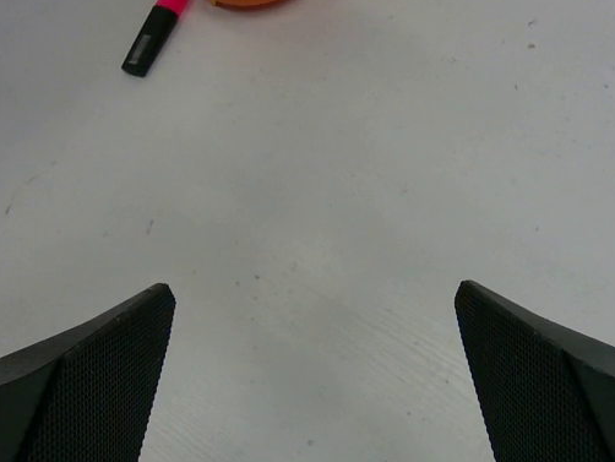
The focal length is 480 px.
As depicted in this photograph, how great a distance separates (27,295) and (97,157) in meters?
0.129

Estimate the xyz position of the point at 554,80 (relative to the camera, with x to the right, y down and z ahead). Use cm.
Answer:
(21.1, -12.9, 40.2)

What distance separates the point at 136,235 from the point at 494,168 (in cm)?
29.2

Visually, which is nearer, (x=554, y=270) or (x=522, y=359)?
(x=522, y=359)

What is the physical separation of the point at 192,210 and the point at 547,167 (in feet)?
0.935

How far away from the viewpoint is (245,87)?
1.429ft

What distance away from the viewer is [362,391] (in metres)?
0.330

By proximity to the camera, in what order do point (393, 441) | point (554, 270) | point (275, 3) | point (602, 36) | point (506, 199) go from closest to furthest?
1. point (393, 441)
2. point (554, 270)
3. point (506, 199)
4. point (602, 36)
5. point (275, 3)

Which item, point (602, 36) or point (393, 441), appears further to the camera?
point (602, 36)

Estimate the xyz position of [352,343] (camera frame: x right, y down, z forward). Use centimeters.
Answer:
(3.2, 8.0, 34.2)

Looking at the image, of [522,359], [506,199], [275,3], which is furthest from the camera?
[275,3]

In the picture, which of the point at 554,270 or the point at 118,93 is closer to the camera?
the point at 554,270

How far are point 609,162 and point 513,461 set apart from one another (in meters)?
0.340

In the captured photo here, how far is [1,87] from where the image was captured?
0.470 m

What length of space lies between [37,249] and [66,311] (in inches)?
2.52

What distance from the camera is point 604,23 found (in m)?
0.417

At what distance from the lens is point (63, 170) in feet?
1.396

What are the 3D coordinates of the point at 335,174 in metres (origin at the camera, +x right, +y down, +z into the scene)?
(0.023, -0.046, 0.393)

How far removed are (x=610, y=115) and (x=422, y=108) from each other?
6.00 inches

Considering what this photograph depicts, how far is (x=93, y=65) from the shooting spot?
46.6cm

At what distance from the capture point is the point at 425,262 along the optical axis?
1.172 feet

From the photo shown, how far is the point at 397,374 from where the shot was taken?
33.1 cm

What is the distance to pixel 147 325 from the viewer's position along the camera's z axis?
5.06 inches
